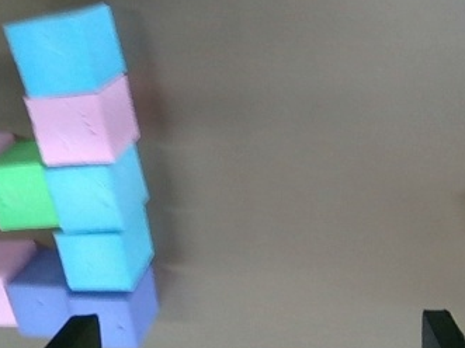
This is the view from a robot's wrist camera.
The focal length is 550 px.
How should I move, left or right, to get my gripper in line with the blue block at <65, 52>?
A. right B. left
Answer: B
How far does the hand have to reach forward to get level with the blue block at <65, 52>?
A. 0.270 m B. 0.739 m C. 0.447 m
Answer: A
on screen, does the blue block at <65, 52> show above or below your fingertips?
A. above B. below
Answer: A
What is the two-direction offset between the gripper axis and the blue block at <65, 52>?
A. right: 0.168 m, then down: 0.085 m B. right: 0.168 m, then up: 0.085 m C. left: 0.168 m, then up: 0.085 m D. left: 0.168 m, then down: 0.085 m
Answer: C
